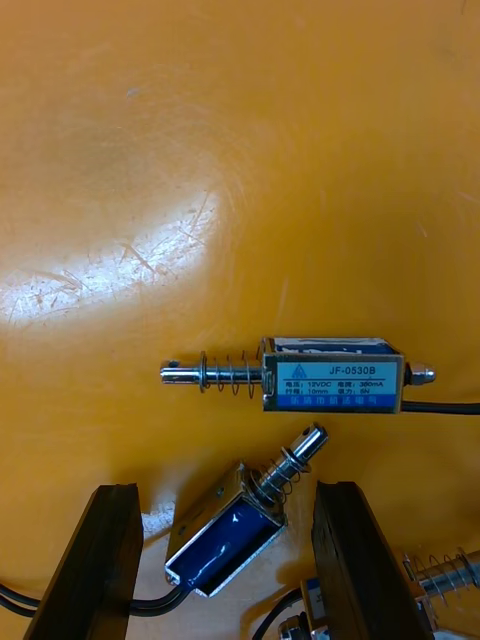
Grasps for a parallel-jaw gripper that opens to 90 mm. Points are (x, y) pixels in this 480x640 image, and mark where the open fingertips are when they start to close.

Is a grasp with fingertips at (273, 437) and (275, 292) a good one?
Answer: Yes

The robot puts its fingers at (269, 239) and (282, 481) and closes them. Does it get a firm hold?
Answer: Yes

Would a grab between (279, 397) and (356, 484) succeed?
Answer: No

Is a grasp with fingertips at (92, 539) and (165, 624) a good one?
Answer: No

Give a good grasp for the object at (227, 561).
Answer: [[193, 448], [302, 545]]

